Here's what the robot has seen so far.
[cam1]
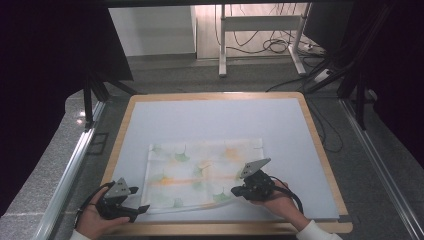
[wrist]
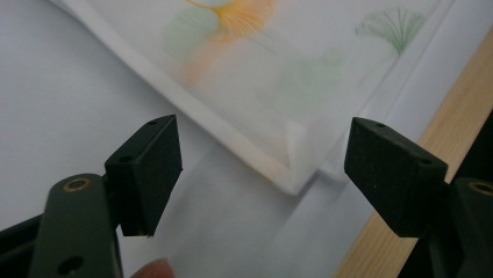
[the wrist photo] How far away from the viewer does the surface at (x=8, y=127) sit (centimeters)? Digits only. 12.4
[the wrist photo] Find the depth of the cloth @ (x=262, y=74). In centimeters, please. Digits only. 14.5
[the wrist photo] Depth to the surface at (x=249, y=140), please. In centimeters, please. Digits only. 12.8
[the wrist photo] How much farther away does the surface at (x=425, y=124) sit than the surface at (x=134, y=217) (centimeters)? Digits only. 6.2
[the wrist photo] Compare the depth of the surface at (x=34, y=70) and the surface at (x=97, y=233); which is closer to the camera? surface at (x=97, y=233)
